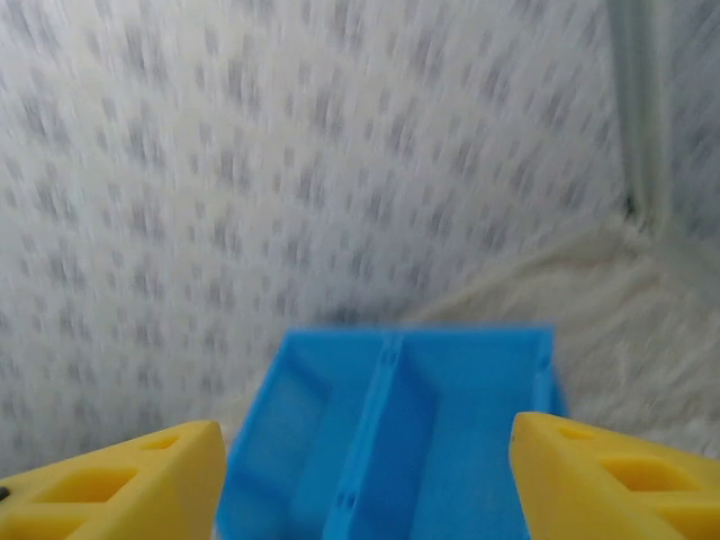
**Question:** What depth does the camera see the blue bin at column 394, row 428 at? (in meters) Return JSON.
**Answer:** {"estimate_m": 0.413}

**Question:** What's the depth of point column 672, row 435 in this frame? (in meters) Return JSON.
**Answer:** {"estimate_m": 0.377}

**Question:** distance from the blue bin at column 394, row 428 to point column 194, row 371? (in meters) Return JSON.
**Answer:** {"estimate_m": 0.350}

**Question:** does point column 555, row 262 sit closer to the lens than point column 406, row 488 does
Return JSON.
**Answer:** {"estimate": false}

**Question:** From the camera's viewpoint, is point column 690, row 477 closer in than point column 20, row 209? Return JSON.
**Answer:** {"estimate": true}

